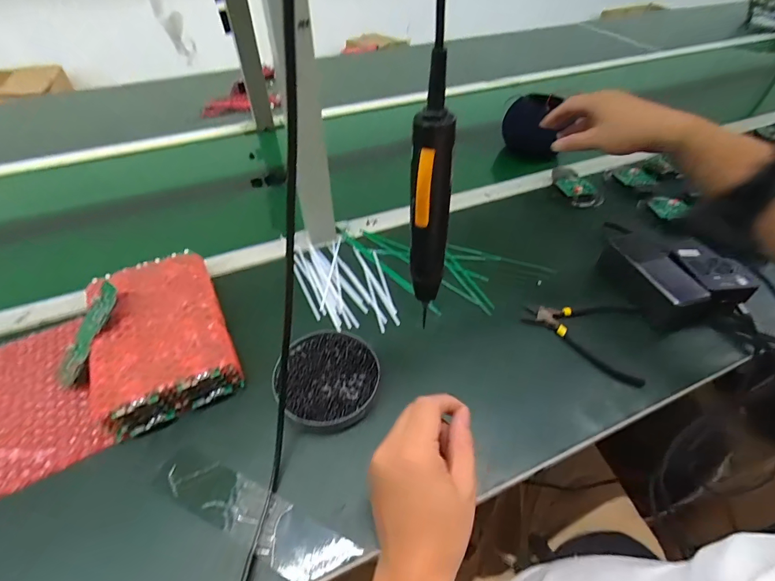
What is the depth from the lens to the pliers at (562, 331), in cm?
48.3
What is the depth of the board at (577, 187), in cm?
68.5
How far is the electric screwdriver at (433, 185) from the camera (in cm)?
32.3
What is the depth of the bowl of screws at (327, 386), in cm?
42.9
